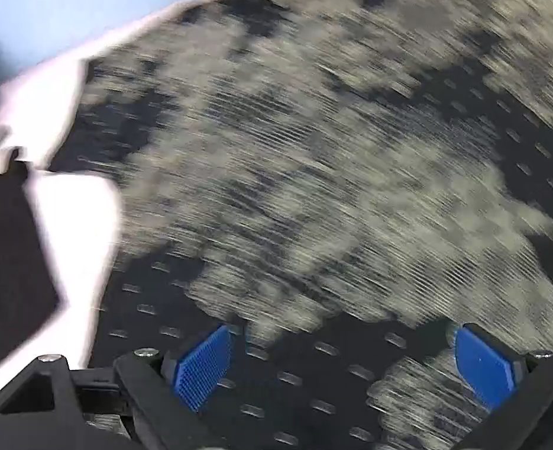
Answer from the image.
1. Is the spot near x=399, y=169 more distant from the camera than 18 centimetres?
yes
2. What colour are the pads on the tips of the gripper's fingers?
The pads on the gripper's fingertips are blue.
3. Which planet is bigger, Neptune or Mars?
Neptune is bigger than Mars.
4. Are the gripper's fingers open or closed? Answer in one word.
Open
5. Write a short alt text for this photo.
Robot gripper above a dark patterned surface
